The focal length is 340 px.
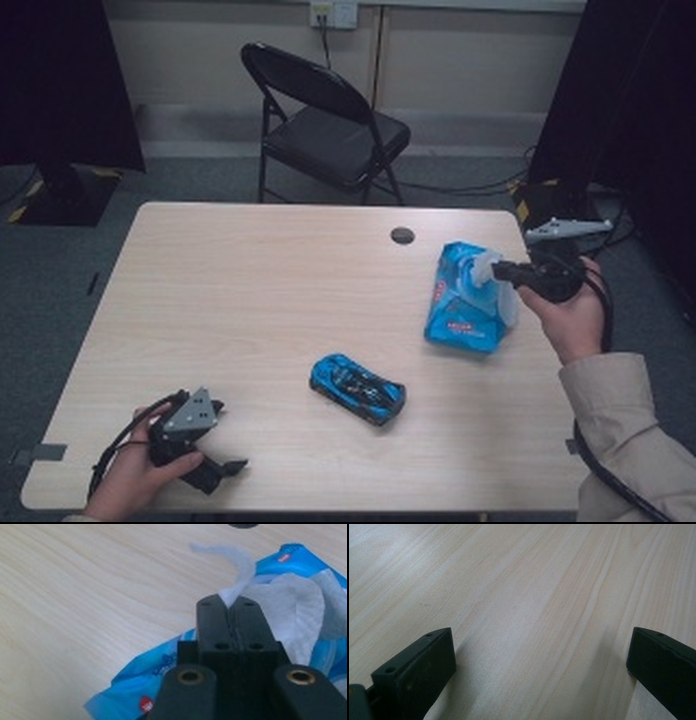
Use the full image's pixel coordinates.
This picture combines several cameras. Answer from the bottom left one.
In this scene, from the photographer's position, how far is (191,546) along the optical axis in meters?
0.350

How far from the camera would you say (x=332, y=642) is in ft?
0.667

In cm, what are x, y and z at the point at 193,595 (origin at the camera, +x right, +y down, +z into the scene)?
(2.0, -2.5, 31.7)

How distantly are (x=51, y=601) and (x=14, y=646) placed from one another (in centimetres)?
5.2

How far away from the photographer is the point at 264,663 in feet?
0.271

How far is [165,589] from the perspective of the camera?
0.322m

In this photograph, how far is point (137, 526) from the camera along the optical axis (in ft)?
1.212

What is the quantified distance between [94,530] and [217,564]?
0.143 meters

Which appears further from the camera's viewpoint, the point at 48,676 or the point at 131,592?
the point at 131,592

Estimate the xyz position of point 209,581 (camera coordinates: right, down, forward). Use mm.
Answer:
(35, -39, 325)

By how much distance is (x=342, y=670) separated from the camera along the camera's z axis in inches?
9.04

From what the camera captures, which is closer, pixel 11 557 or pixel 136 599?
pixel 136 599

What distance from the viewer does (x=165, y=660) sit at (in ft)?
0.708

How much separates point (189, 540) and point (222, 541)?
3.6 centimetres

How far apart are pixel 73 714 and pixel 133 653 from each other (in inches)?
2.62

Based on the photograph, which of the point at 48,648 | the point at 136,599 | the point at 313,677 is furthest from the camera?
the point at 136,599

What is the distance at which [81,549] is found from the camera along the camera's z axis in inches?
14.04
